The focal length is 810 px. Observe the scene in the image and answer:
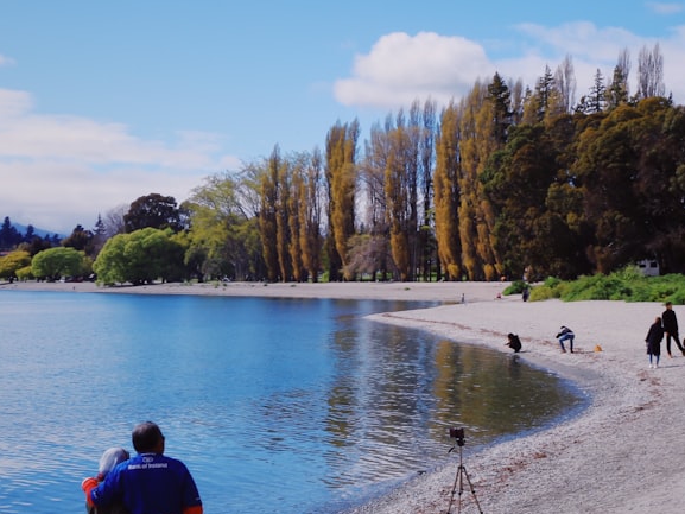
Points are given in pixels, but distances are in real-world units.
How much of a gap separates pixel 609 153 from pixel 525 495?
4518cm

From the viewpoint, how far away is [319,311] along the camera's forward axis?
63.7 metres

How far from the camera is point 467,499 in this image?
11.2 meters

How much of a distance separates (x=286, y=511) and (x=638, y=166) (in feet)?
147

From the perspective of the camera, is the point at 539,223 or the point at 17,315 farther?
the point at 17,315

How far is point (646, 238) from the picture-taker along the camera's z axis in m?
51.8

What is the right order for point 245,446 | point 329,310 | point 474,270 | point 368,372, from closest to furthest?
point 245,446 → point 368,372 → point 329,310 → point 474,270

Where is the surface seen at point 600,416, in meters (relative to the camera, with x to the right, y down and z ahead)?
(5.62, 3.46, 17.11)

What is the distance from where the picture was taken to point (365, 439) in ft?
55.8

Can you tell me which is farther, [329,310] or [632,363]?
[329,310]

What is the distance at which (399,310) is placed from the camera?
5978 centimetres

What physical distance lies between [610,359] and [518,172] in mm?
36219

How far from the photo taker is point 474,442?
53.1ft

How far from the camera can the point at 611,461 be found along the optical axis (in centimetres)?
1239

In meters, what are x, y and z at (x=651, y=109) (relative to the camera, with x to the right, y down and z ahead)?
(21.02, -10.02, 54.40)

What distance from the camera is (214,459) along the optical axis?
15993 millimetres

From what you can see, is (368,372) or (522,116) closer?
(368,372)

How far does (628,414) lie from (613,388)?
4998 mm

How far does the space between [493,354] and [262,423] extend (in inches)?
566

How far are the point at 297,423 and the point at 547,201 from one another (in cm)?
4214

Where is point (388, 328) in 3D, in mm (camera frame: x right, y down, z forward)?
(2631, 4017, 45297)

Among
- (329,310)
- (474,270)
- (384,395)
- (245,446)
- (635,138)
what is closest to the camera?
(245,446)

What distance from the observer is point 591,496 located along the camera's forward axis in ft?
33.8
